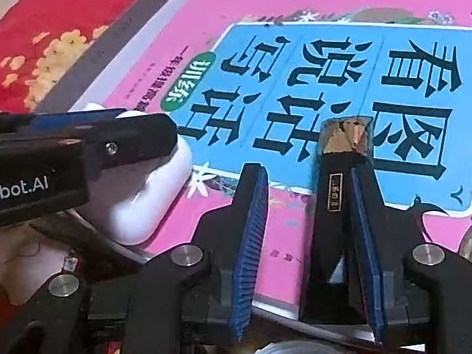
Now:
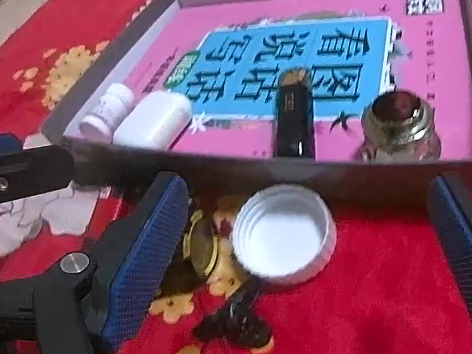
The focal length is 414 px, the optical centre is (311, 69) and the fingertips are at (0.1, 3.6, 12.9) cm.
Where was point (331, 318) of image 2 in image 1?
out of view
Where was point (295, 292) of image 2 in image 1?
out of view
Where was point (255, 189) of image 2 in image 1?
[269, 338]
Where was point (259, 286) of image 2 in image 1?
out of view
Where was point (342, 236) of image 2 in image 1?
out of view
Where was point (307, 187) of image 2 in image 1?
[347, 350]
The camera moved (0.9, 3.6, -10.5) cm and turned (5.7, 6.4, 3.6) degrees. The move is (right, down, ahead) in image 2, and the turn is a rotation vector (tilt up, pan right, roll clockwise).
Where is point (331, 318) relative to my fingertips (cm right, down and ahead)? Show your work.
Match in image 1: out of view, so can't triangulate
Estimated depth ≈ 16.2 cm
Right of the camera ≈ 0.9 cm
Down from the camera ≈ 11.2 cm
Offset = (right, down, depth) - fingertips = (0.9, 11.2, 16.2) - (0.1, 3.6, 12.9) = (0.8, 7.6, 3.3) cm
If I closed now, would that point be between the fingertips? no
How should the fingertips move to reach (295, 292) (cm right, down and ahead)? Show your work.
Match in image 1: out of view, so can't triangulate
Estimated depth ≈ 17.5 cm
Right of the camera ≈ -0.8 cm
Down from the camera ≈ 10.6 cm
Offset = (right, down, depth) - fingertips = (-0.8, 10.6, 17.5) - (0.1, 3.6, 12.9) = (-0.9, 7.0, 4.6) cm
If I closed now, would that point be between the fingertips? no
